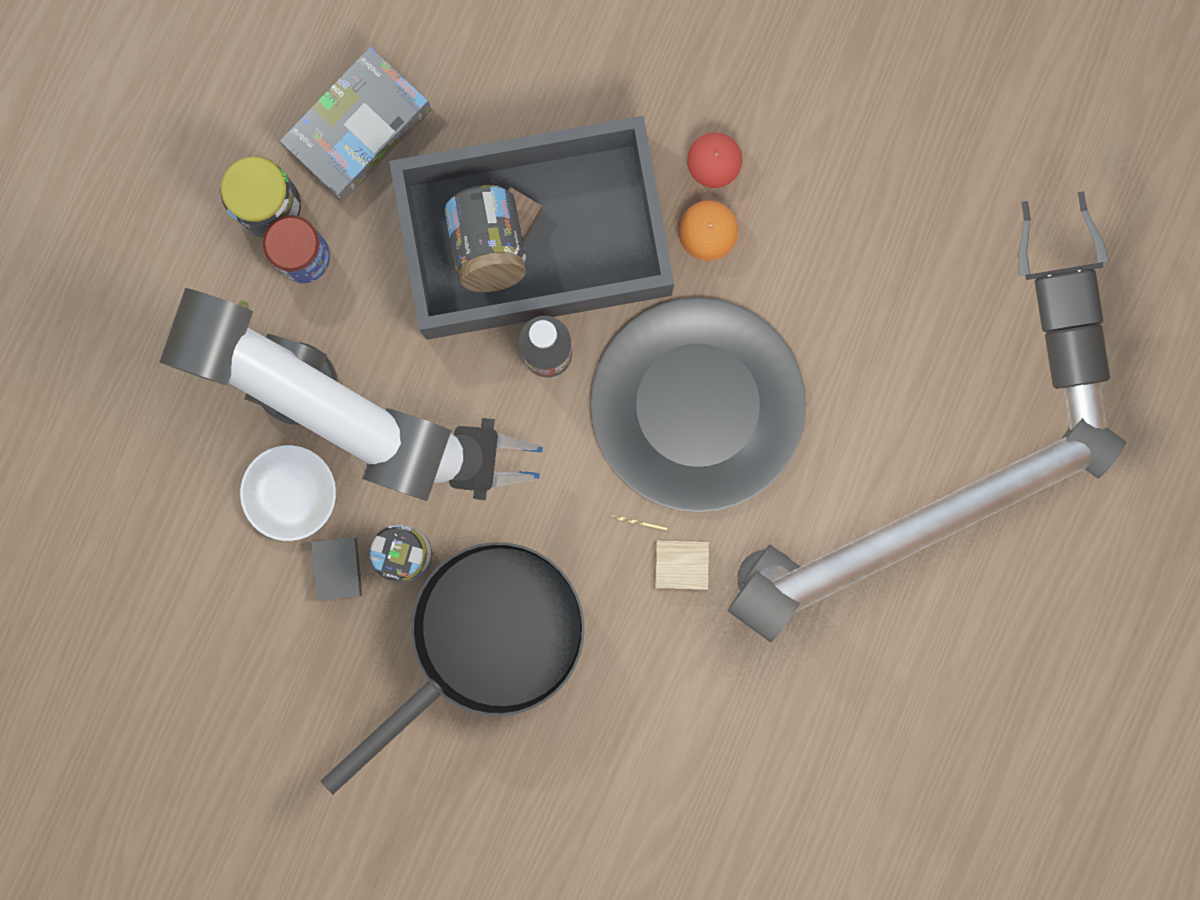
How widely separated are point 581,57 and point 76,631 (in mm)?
920

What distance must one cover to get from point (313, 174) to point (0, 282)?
1.324 feet

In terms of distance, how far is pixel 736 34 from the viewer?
3023mm

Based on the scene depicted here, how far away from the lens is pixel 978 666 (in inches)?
117.42

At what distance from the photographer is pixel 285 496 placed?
2.991m

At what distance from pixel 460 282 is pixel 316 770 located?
609 millimetres

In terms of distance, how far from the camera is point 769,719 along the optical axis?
2.980 metres

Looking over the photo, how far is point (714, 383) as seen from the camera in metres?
2.997

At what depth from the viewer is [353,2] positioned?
3.026 meters

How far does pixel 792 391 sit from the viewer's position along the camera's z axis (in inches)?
117.59

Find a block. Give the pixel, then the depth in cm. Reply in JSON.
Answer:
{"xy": [682, 565], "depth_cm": 295.8}

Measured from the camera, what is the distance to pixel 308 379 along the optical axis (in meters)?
2.575

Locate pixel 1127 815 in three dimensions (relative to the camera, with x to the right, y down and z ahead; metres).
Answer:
(0.629, 0.436, 2.973)

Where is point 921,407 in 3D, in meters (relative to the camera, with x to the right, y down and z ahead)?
(0.387, -0.051, 2.999)

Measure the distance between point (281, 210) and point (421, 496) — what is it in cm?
45.3
